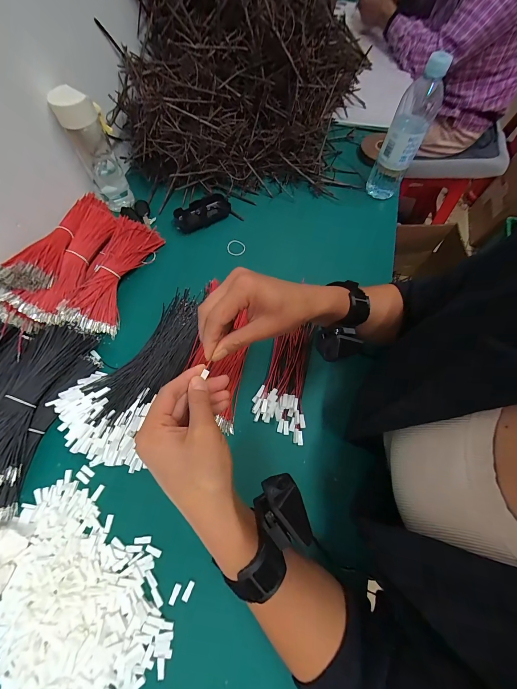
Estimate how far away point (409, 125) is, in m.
0.510
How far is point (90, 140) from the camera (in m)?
0.480
